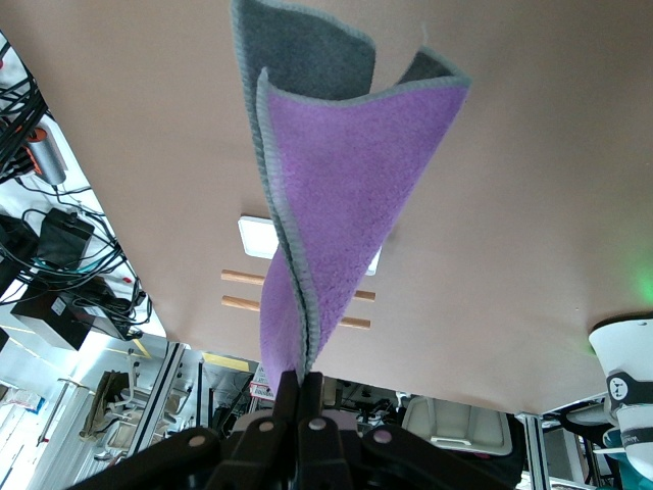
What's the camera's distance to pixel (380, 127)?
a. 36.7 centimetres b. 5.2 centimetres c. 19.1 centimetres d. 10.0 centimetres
c
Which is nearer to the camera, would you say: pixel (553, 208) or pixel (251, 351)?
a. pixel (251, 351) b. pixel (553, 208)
b
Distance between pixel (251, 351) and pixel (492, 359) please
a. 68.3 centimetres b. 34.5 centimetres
a
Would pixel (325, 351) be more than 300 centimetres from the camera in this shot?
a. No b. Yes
a
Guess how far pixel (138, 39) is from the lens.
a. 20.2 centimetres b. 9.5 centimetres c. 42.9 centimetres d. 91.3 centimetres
c
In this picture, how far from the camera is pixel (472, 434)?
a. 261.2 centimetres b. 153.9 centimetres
b
